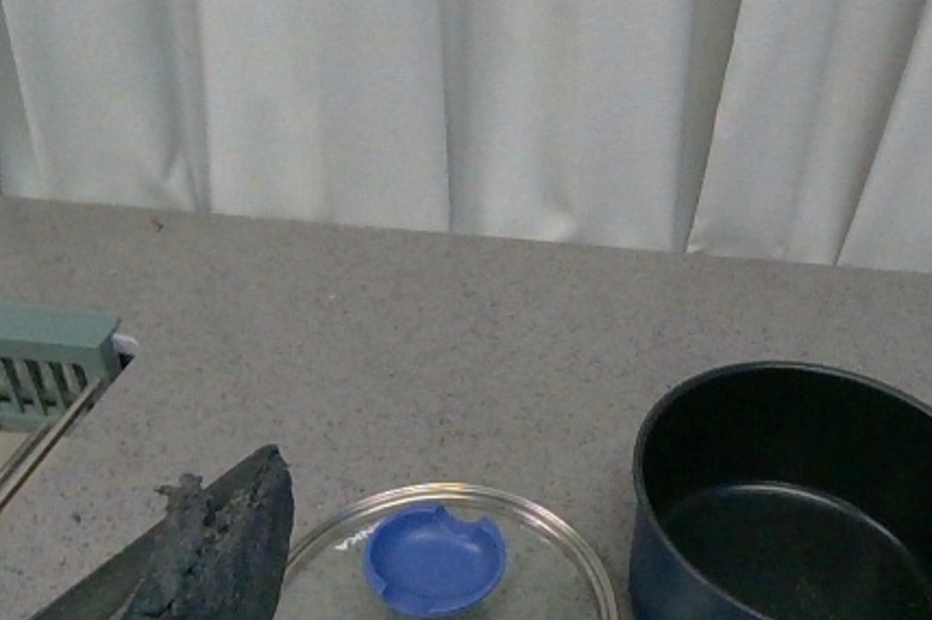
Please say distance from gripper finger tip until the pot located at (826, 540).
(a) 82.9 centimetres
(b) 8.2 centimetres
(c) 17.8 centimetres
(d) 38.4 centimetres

d

